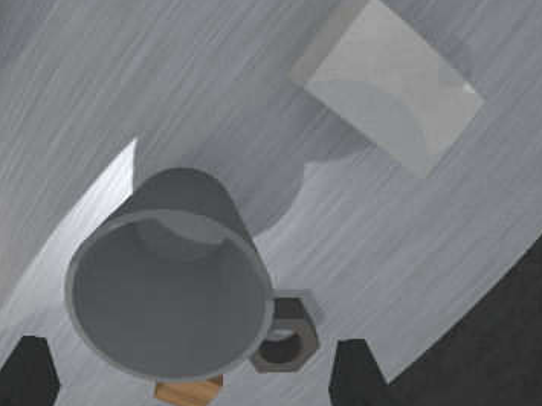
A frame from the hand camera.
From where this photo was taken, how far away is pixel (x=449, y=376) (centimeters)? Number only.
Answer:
115.3
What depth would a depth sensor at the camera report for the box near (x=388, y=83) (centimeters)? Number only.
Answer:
16.5
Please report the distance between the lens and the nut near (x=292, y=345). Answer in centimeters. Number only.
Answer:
25.3
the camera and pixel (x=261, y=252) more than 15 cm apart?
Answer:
yes
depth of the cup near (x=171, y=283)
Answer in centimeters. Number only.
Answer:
21.5
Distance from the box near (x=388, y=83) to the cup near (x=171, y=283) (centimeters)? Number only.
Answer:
13.5
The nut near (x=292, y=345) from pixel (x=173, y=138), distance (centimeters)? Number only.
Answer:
13.4
